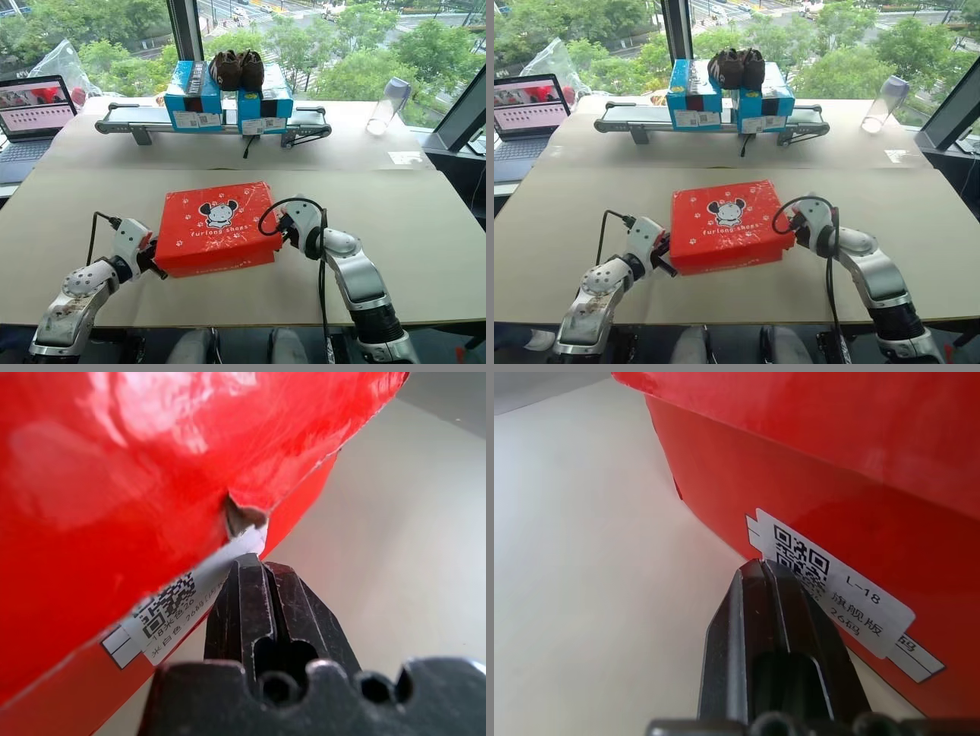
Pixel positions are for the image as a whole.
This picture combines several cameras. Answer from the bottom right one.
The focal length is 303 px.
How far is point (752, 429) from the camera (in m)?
0.063
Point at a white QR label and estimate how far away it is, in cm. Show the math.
Location: (851, 600)
Edge pixels: (749, 529), (900, 637)
Size in pixels = √((900 − 749)² + (637 − 529)²) = 186 px
Physical size ≈ 5.4 cm
Depth = focal length × physical size ÷ size in pixels = 303 × 5.4 ÷ 186 = 8.8 cm
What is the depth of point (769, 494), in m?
0.080
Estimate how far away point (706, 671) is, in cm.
6.2
